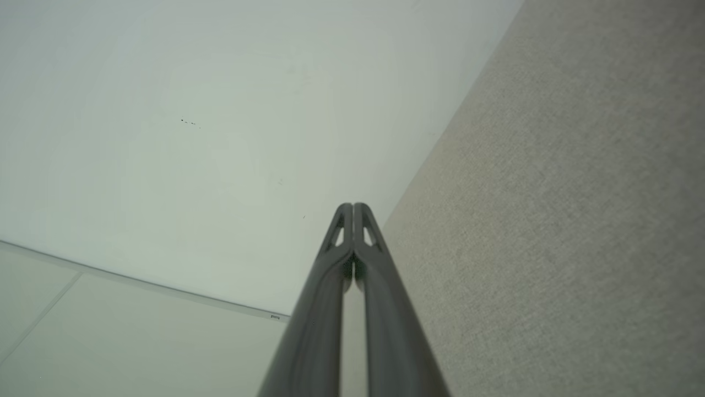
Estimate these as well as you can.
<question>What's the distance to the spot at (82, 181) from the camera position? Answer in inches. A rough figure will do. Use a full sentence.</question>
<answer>The distance from the camera to the spot at (82, 181) is 30 in.</answer>
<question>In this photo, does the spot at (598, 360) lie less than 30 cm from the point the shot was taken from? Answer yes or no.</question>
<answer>yes</answer>
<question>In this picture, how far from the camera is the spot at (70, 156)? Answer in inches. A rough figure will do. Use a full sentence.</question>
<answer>Relative to the camera, the spot at (70, 156) sits at a depth of 28 in.</answer>
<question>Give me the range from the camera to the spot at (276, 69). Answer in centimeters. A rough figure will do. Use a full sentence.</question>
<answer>The spot at (276, 69) lies at roughly 57 cm from the camera.</answer>
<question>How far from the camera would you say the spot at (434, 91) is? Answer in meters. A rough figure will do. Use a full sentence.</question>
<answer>From the lens, the spot at (434, 91) is about 0.58 m away.</answer>
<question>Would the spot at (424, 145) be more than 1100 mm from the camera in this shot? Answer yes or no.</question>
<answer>no</answer>
